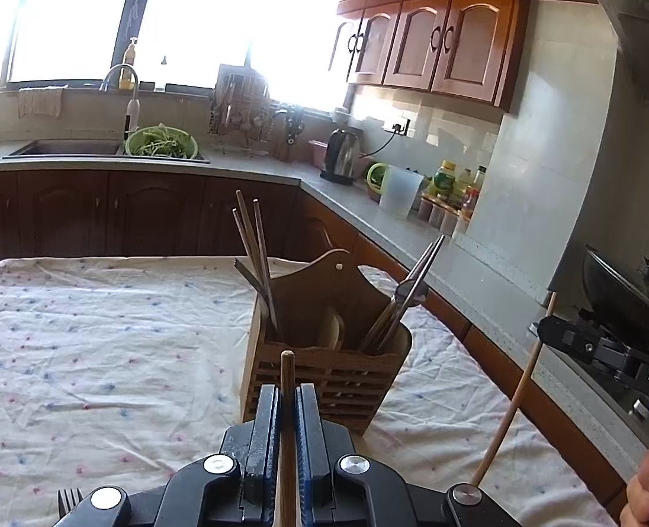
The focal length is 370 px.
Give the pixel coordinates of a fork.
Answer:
(68,500)

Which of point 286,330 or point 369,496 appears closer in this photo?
point 369,496

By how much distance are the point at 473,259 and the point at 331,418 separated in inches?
32.23

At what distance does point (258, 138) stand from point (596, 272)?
1.47 meters

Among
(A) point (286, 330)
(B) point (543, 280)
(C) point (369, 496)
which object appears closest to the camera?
(C) point (369, 496)

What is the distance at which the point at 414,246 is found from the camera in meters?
0.95

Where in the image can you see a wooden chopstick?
(286, 481)

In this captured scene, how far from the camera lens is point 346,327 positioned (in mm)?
379

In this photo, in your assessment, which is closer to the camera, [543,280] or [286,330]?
[286,330]

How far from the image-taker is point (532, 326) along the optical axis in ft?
2.15

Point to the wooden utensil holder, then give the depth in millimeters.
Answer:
(328, 369), 328 millimeters

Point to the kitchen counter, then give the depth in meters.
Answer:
(76,162), 0.990 meters

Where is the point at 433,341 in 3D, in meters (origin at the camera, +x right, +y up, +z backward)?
(0.195, -0.133, -0.617)

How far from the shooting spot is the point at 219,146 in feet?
5.20

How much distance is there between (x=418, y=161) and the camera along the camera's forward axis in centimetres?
161.0

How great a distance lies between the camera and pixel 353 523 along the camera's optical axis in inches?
2.32

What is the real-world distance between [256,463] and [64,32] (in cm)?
214.8

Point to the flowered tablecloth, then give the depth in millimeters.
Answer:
(93, 351), 368 millimeters

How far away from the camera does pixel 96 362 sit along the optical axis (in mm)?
354

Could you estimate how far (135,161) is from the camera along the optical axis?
1.10 m

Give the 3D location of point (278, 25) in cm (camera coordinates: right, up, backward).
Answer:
(-21.4, 135.2, -174.2)

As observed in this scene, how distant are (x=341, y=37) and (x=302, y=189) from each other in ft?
3.24
